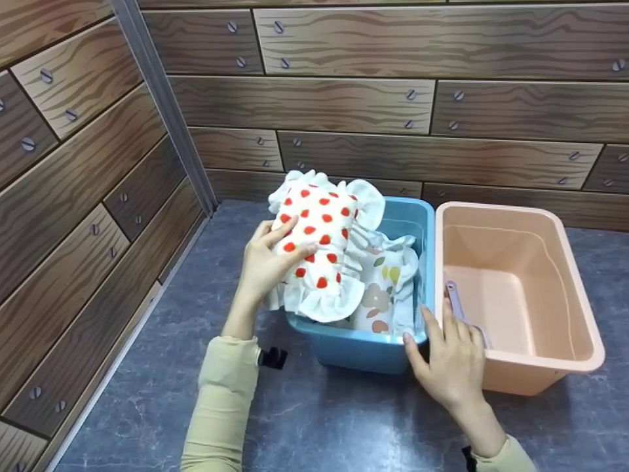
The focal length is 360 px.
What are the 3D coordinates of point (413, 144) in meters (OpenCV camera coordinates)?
(0.224, -0.207, 0.788)

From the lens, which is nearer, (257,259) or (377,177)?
(257,259)

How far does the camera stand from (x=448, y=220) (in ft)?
2.323

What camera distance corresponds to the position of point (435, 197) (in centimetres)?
87.0

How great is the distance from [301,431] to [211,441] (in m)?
0.207

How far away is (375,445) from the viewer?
0.577 metres

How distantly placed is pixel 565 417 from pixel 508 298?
8.99 inches

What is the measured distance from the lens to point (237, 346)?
0.466 meters

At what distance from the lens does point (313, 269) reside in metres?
0.522

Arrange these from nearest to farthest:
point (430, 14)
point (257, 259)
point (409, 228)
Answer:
point (257, 259) → point (430, 14) → point (409, 228)

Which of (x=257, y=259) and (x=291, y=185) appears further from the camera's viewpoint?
(x=291, y=185)

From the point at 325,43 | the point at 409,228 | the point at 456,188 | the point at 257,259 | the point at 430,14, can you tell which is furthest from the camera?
the point at 456,188

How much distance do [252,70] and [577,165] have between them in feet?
2.373

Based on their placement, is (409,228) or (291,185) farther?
(409,228)

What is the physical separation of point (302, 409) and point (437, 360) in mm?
283

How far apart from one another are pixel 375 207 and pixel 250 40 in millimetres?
419

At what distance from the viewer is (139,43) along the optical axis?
741 mm

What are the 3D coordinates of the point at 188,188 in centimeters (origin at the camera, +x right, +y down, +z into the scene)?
(-33.8, -13.0, 98.8)

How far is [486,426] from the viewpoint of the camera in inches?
16.84

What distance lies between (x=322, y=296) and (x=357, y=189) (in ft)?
0.683

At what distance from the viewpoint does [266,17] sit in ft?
2.183

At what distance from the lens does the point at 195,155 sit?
0.948m

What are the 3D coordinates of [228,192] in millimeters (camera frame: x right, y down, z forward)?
(-242, -126, 1034)
